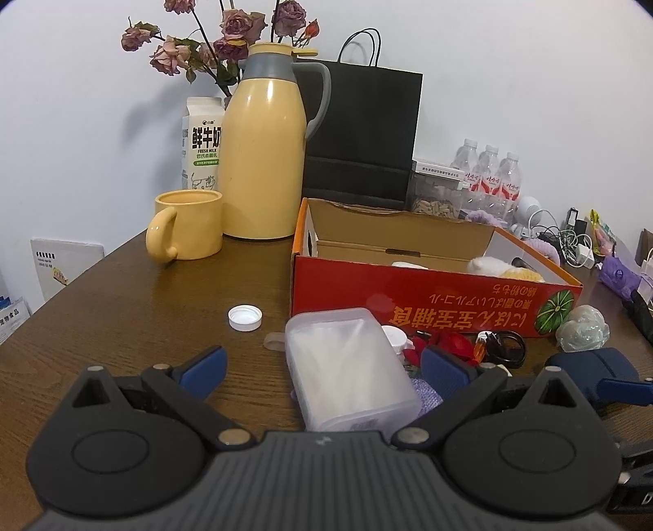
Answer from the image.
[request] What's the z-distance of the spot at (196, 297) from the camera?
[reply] 11.7 inches
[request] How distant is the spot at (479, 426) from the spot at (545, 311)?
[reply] 11.6 inches
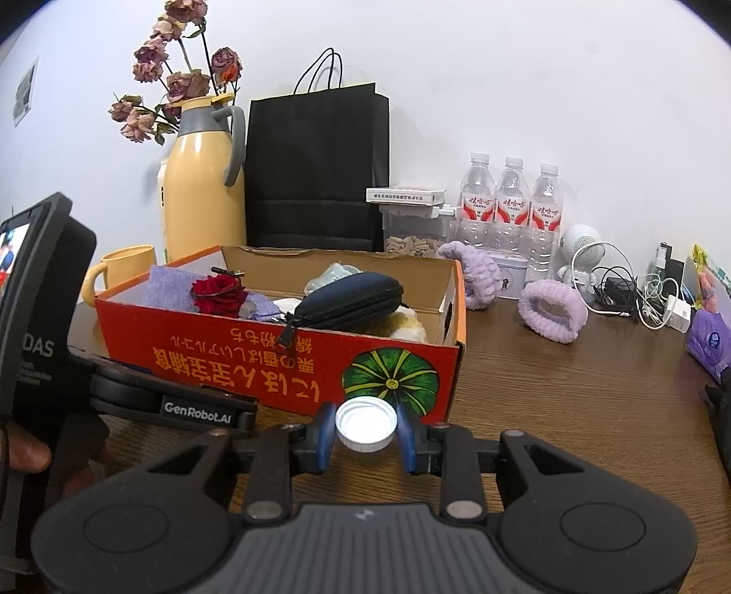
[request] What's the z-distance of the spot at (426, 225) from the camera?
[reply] 19.5 inches
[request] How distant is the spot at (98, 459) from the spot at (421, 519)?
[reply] 9.1 inches
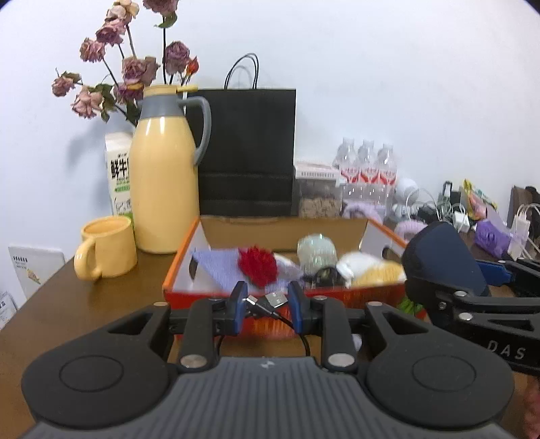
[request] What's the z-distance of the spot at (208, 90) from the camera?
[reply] 20.2 inches
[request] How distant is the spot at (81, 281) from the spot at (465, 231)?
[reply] 39.0 inches
